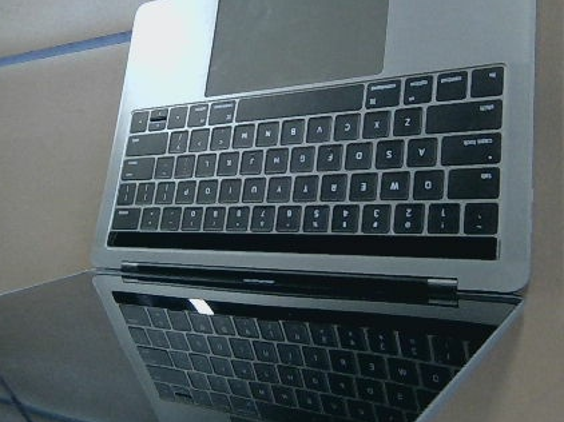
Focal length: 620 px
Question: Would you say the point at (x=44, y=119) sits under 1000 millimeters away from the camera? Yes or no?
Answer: yes

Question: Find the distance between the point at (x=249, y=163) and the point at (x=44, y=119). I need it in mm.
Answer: 237 millimeters

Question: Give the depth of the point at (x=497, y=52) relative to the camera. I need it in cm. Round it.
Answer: 33 centimeters

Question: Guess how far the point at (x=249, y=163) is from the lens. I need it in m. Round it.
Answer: 0.40 meters

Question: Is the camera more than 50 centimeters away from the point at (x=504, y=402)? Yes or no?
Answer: no

